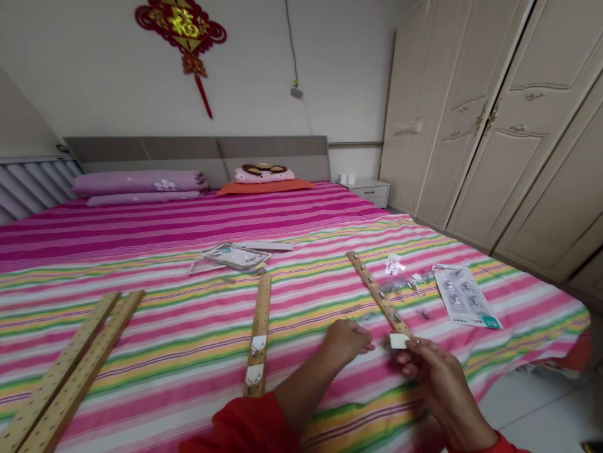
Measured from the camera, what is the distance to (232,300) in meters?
0.55

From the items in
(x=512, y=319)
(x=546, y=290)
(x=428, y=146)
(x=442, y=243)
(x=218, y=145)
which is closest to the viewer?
(x=512, y=319)

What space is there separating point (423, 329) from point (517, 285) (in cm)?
35.8

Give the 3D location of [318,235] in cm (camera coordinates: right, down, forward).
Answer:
(8.0, 4.9, 84.6)

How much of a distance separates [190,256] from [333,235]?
20.84 inches

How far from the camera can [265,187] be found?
1.65 m

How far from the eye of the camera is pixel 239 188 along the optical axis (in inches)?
65.32

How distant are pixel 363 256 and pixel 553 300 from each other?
1.672ft

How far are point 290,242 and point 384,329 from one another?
1.683ft

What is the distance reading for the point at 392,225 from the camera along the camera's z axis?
33.96 inches

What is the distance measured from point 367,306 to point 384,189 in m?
2.11

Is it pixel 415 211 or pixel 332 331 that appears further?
pixel 415 211

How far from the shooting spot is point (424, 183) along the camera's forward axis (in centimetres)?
174.1

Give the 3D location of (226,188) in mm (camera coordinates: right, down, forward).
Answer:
(-569, -389, 1659)

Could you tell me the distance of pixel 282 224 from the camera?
3.427ft

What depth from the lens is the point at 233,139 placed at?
1.83 m

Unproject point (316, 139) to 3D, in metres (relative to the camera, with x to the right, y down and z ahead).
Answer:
(0.159, -1.095, 1.890)

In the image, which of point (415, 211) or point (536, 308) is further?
point (415, 211)

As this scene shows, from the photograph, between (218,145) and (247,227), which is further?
(218,145)

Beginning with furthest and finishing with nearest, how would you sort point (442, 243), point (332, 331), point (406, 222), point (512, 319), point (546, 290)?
point (406, 222), point (442, 243), point (546, 290), point (512, 319), point (332, 331)

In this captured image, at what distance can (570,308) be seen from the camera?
0.40 m

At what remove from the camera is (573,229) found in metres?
0.81

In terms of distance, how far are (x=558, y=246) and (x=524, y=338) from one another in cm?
105.6
